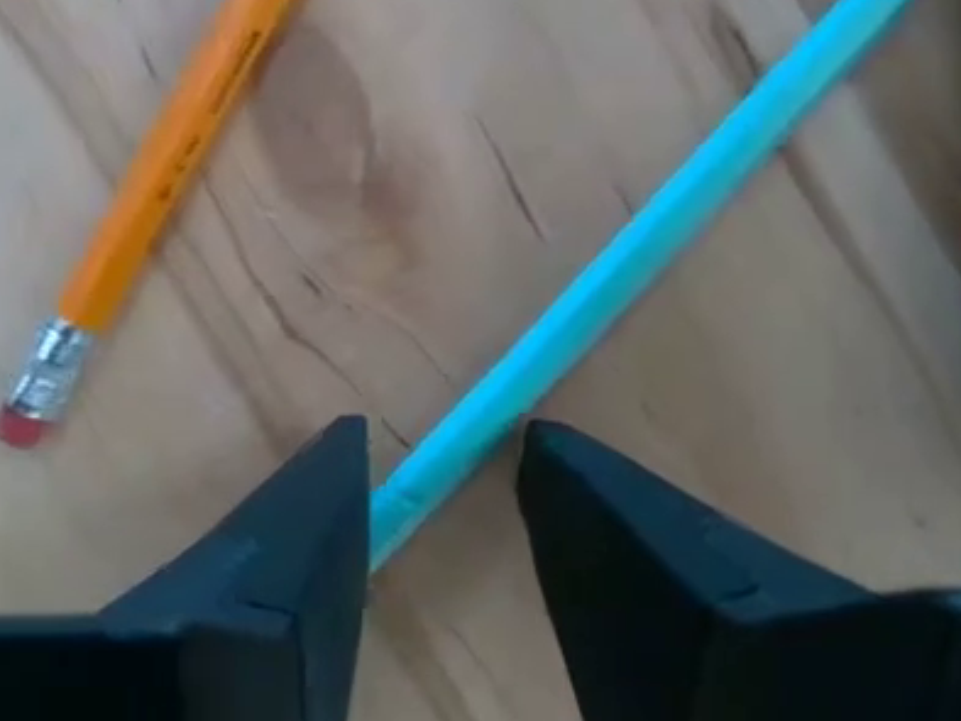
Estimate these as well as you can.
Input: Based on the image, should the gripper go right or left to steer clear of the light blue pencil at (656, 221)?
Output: Left.
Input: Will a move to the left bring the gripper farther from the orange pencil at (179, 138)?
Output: No.
